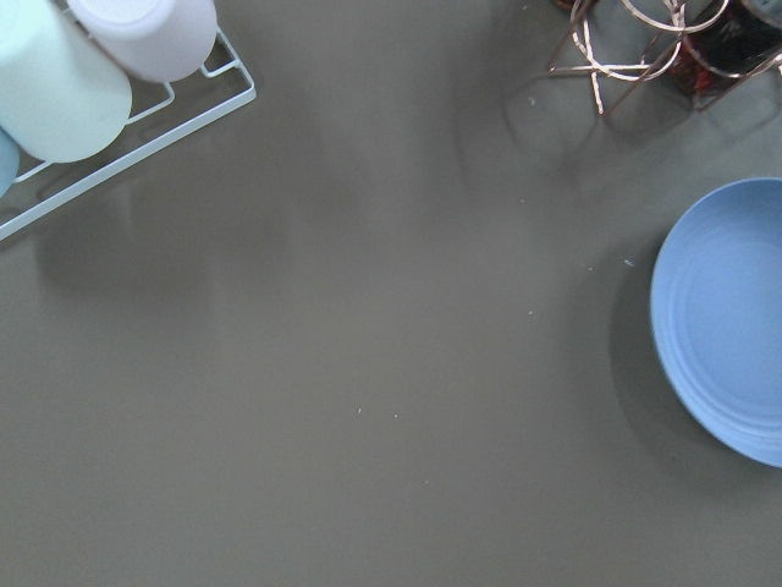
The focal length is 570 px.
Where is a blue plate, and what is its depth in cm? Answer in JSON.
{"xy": [717, 269], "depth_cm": 46.9}
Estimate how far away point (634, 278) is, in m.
0.46
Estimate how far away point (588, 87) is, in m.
0.49
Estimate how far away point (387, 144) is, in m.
0.46
